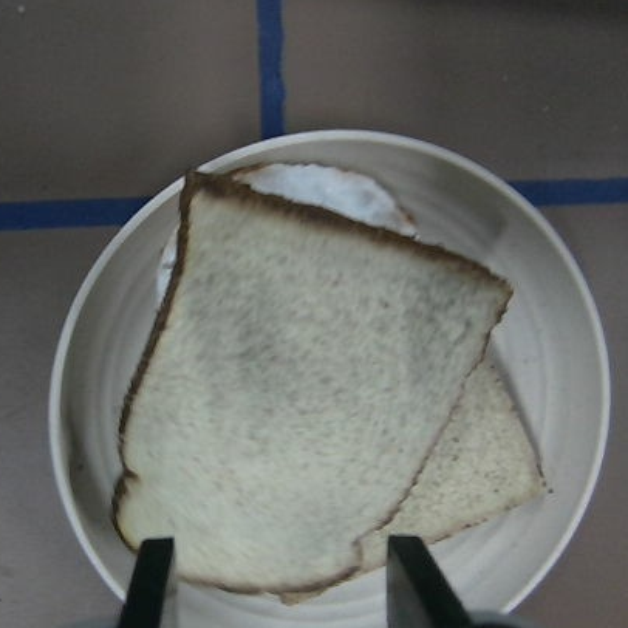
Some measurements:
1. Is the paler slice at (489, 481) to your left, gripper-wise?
No.
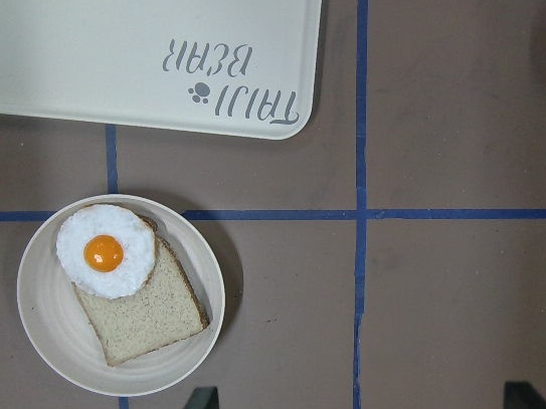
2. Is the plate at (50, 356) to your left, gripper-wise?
Yes.
